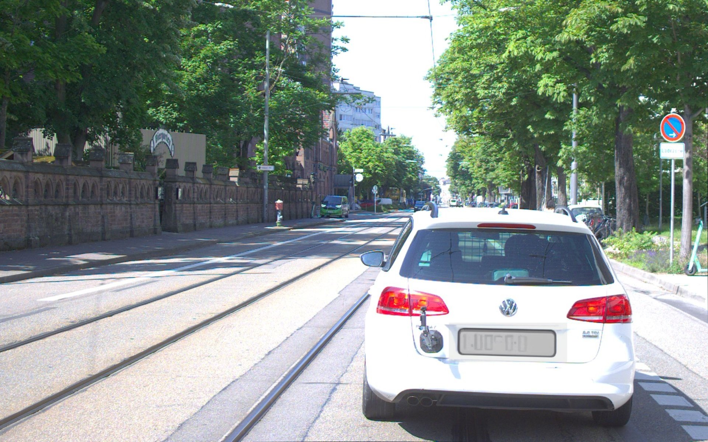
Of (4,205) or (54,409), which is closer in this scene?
(54,409)

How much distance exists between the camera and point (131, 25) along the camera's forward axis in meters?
47.6

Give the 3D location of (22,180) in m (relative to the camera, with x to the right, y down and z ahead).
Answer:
(-8.28, -0.90, 31.77)

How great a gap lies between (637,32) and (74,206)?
17.2m

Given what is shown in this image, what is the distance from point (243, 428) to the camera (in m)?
8.43

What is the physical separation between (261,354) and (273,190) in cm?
6117

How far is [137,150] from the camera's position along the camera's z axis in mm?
46956

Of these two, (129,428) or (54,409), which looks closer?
(129,428)

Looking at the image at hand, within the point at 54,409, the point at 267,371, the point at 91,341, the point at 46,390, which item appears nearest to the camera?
the point at 54,409

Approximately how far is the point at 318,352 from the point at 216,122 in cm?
5439

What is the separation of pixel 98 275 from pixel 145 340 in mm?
12535

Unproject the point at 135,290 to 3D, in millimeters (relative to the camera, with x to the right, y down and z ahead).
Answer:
(-3472, 1183, 20297)

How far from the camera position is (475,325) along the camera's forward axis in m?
6.96

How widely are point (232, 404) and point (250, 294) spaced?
10.5 meters

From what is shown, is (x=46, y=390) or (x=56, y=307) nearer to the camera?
(x=46, y=390)

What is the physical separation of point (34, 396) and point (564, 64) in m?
33.1

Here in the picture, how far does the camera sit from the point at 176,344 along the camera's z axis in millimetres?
12783

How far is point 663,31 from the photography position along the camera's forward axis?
26.5m

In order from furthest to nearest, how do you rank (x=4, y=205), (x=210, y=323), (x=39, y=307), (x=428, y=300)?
1. (x=4, y=205)
2. (x=39, y=307)
3. (x=210, y=323)
4. (x=428, y=300)

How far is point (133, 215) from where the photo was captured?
138ft

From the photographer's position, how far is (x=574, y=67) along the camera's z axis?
36826 millimetres

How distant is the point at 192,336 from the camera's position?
1415 cm

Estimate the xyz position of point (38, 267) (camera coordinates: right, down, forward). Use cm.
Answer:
(-649, 106, 2620)
